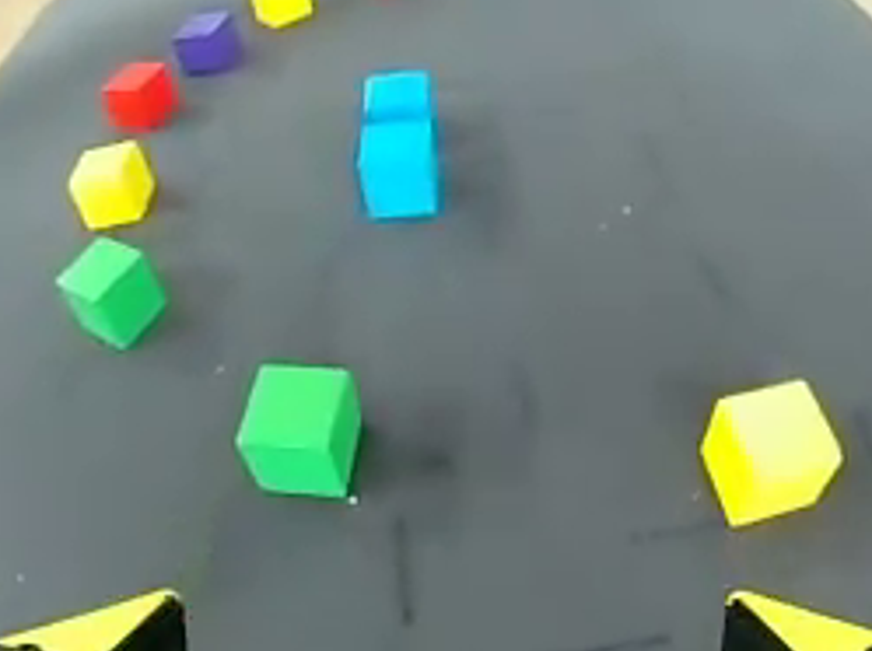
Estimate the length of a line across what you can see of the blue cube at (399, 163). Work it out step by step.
Actual size ~ 4.3 cm
Opposite edges: (399, 120), (399, 218)
Size in the image = 218 - 120 = 98 px
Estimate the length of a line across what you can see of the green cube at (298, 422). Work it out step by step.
Actual size ~ 3.9 cm
Opposite edges: (293, 491), (303, 369)
Size in the image = sqrt((303 - 293)**2 + (491 - 369)**2) = 122 px
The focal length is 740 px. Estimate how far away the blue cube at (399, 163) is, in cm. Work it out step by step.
Depth = focal length * actual size / size in the image = 740 * 4.3 / 98 = 32.5 cm
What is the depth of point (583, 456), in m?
0.237
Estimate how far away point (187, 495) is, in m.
0.235
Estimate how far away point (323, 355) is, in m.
0.271
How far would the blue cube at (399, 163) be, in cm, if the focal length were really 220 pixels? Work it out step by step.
Depth = focal length * actual size / size in the image = 220 * 4.3 / 98 = 9.7 cm
